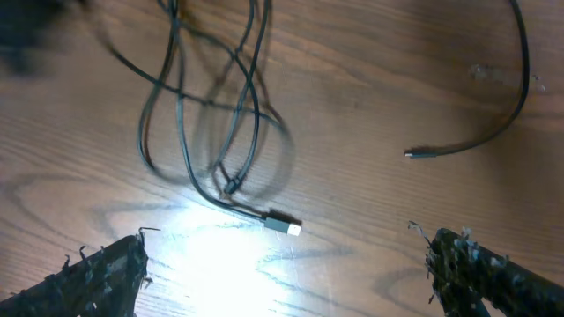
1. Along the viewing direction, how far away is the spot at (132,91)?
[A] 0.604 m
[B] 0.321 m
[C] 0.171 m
B
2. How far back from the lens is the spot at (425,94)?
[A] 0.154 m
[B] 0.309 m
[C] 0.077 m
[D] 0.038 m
B
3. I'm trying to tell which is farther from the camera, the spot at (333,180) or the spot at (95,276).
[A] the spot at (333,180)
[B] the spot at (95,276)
A
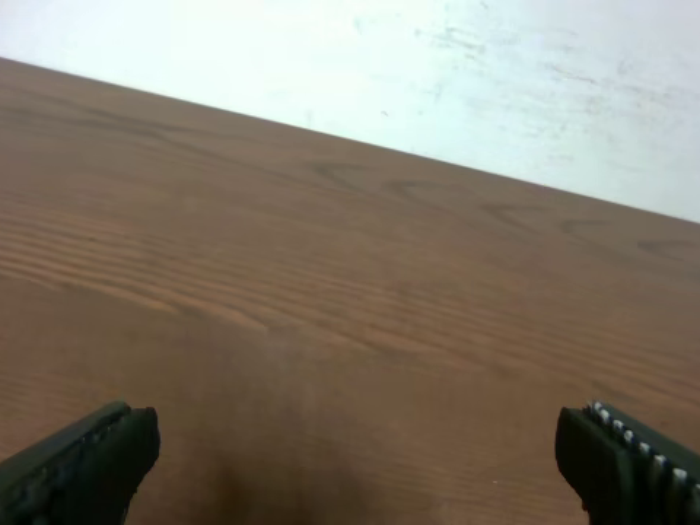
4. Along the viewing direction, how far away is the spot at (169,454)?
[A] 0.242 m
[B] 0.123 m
A
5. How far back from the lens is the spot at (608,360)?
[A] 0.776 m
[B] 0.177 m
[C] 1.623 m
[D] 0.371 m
D
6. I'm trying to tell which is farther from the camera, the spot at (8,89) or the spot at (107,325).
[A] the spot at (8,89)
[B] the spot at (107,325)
A
